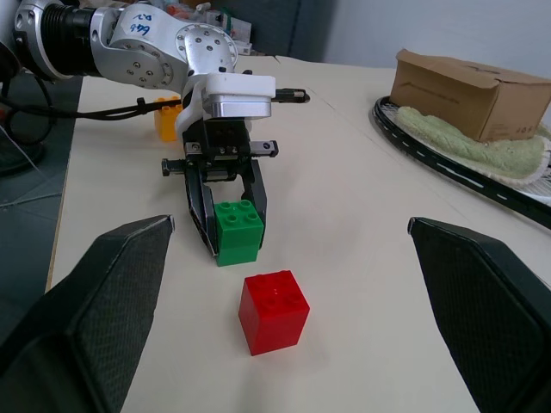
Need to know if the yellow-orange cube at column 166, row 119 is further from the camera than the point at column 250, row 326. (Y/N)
Y.
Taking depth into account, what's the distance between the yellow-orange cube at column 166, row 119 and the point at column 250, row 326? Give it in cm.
26.0 cm.
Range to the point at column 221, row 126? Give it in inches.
10.4 in.
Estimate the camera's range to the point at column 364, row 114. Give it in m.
0.571 m.
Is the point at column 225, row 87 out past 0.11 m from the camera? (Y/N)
Y.
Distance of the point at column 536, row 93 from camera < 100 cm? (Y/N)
Y.
